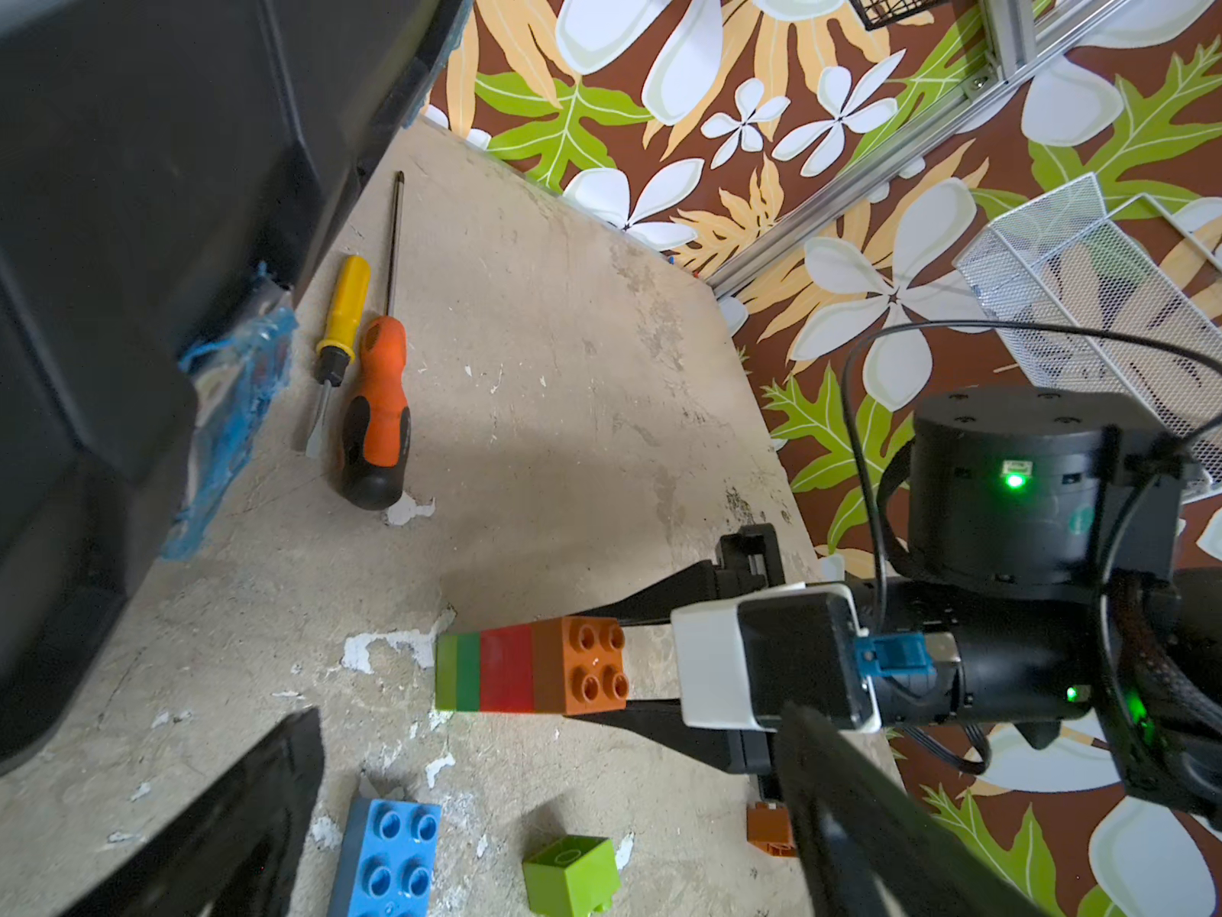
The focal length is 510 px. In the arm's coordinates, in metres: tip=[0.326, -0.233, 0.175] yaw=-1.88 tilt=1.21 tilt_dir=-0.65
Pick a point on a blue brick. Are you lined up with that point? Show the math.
Blue brick: at (391, 835)
Where the gripper would land if lowered straight down: (276, 789)
Offset right in the picture ≈ 0.039 m
Offset up in the picture ≈ -0.014 m
Picture right, in the arm's axes = (cos(yaw), sin(yaw)) = (cos(-1.88), sin(-1.88)) = (-0.304, -0.953)
Picture up, in the arm's axes = (-sin(yaw), cos(yaw)) = (0.953, -0.304)
Move = offset right × picture right + offset up × picture up = 0.039 × (-0.304, -0.953) + (-0.014) × (0.953, -0.304) = (-0.025, -0.033) m
New position = tip + move = (0.326, -0.233) + (-0.025, -0.033) = (0.301, -0.266) m
Distance to move = √((-0.025)² + (-0.033)²) = 0.041 m
Lined up (within 0.02 m)? 0.041 ≥ 0.02, so no
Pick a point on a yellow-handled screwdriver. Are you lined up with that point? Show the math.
Yellow-handled screwdriver: at (345, 313)
Where the gripper would land if lowered straight down: (276, 789)
Offset right in the picture ≈ -0.031 m (measured in the arm's xy plane; from this camera angle, the point appears right of the landing spot)
Offset up in the picture ≈ 0.206 m
Picture right, in the arm's axes = (cos(yaw), sin(yaw)) = (cos(-1.88), sin(-1.88)) = (-0.304, -0.953)
Picture up, in the arm's axes = (-sin(yaw), cos(yaw)) = (0.953, -0.304)
Move = offset right × picture right + offset up × picture up = -0.031 × (-0.304, -0.953) + 0.206 × (0.953, -0.304) = (0.206, -0.033) m
New position = tip + move = (0.326, -0.233) + (0.206, -0.033) = (0.532, -0.266) m
Distance to move = √(0.206² + (-0.033)²) = 0.209 m
Lined up (within 0.02 m)? 0.209 ≥ 0.02, so no
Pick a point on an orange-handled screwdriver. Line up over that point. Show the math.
Orange-handled screwdriver: at (376, 418)
Where the gripper would land if lowered straight down: (276, 789)
Offset right in the picture ≈ -0.007 m (measured in the arm's xy plane; from this camera angle, the point appears right of the landing spot)
Offset up in the picture ≈ 0.143 m
Picture right, in the arm's axes = (cos(yaw), sin(yaw)) = (cos(-1.88), sin(-1.88)) = (-0.304, -0.953)
Picture up, in the arm's axes = (-sin(yaw), cos(yaw)) = (0.953, -0.304)
Move = offset right × picture right + offset up × picture up = -0.007 × (-0.304, -0.953) + 0.143 × (0.953, -0.304) = (0.138, -0.037) m
New position = tip + move = (0.326, -0.233) + (0.138, -0.037) = (0.464, -0.270) m
Distance to move = √(0.138² + (-0.037)²) = 0.143 m
Lined up to begin with (within 0.02 m)? 0.143 ≥ 0.02, so no
